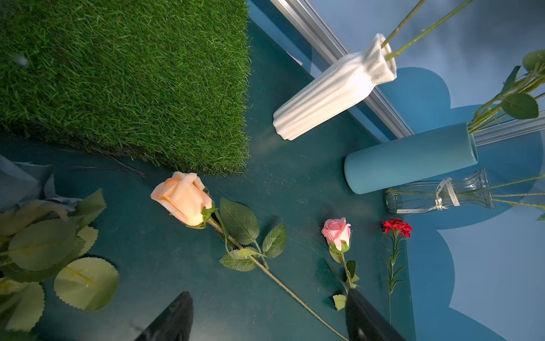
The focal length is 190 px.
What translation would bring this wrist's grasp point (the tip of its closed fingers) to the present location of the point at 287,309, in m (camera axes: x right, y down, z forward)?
(0.027, 0.126, 0.191)

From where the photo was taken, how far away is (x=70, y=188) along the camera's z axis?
165mm

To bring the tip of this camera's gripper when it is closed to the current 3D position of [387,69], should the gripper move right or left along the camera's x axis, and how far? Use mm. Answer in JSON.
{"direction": "right", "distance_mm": 130}

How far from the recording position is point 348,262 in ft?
1.159

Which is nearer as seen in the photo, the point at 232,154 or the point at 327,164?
the point at 232,154

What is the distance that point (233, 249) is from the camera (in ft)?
0.792

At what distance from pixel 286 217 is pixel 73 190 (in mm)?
252

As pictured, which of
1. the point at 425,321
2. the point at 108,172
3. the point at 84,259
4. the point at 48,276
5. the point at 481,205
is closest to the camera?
the point at 48,276

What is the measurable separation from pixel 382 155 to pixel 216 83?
1.089 feet

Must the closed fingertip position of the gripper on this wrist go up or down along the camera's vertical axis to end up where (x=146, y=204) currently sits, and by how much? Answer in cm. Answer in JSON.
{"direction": "up", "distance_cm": 3.1}

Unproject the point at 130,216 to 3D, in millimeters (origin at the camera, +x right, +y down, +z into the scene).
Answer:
(-136, 30, 187)

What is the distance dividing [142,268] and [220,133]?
16.5 cm

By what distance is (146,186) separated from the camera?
0.199m

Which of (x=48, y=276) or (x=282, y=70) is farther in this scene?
(x=282, y=70)

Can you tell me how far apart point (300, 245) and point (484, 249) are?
1.915ft

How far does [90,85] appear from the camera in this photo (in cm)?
17.6

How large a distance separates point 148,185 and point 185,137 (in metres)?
0.063

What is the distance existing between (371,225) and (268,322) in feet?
1.180

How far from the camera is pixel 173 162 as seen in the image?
212 millimetres

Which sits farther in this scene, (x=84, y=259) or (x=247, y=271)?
(x=247, y=271)

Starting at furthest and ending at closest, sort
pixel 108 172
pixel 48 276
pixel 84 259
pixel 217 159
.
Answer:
pixel 217 159
pixel 108 172
pixel 84 259
pixel 48 276

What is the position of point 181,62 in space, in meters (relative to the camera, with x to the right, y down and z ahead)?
(-0.106, -0.138, 0.231)

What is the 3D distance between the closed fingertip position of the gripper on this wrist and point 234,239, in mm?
149

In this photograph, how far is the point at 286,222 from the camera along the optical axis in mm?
312

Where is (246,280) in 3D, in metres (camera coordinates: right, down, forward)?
(-0.030, 0.119, 0.253)

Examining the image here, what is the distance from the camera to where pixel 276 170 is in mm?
316

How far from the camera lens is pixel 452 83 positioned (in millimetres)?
450
